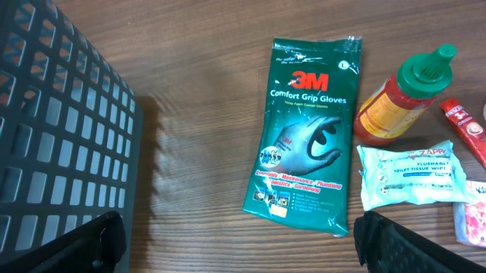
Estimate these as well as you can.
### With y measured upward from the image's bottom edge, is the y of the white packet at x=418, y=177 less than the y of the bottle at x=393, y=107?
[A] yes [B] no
[A] yes

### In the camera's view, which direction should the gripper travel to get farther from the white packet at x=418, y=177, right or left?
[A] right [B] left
[B] left

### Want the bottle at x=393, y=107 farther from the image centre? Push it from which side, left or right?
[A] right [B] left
[B] left

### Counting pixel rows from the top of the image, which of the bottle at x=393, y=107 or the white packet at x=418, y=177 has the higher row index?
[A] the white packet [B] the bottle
[A] the white packet

